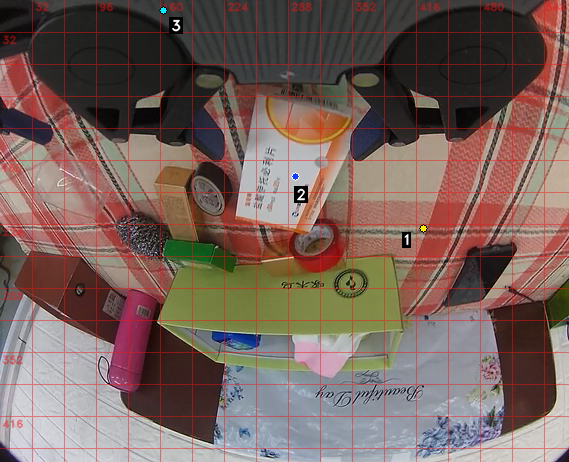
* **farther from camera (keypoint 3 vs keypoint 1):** keypoint 1
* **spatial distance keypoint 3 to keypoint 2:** 0.12 m
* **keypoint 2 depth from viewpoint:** 0.15 m
